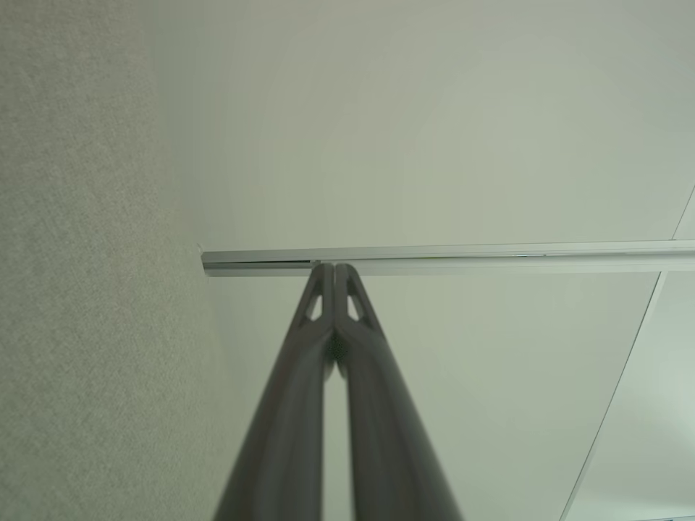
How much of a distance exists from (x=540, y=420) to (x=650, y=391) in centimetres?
25.6

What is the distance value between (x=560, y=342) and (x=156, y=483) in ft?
2.51

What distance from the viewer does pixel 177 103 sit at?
0.55m

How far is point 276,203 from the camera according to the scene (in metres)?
0.62

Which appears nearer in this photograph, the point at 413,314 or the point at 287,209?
the point at 287,209

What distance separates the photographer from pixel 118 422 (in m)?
0.23

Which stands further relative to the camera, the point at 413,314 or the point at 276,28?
the point at 413,314

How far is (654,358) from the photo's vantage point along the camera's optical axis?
76.9 centimetres

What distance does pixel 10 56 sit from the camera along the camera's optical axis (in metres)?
0.16

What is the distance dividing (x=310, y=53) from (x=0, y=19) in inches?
16.92

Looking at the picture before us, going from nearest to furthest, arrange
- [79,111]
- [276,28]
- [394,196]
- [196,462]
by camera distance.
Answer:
[79,111], [196,462], [276,28], [394,196]

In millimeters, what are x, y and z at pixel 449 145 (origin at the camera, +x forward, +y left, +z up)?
(571, -167, 186)

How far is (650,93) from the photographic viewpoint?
0.53 m

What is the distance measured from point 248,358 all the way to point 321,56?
64.5cm

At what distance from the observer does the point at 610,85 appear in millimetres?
527

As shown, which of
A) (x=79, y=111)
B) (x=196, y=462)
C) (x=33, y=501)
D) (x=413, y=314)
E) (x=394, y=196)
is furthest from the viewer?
(x=413, y=314)

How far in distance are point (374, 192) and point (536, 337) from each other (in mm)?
465

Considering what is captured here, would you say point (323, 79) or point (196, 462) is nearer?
point (196, 462)

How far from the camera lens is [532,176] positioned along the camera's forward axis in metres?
0.59

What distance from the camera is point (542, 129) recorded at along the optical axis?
558mm

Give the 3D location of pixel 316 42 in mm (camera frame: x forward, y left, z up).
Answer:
(510, 46, 323)

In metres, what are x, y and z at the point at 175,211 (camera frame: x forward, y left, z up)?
(0.328, 0.161, 0.046)

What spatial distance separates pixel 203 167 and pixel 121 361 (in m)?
0.43
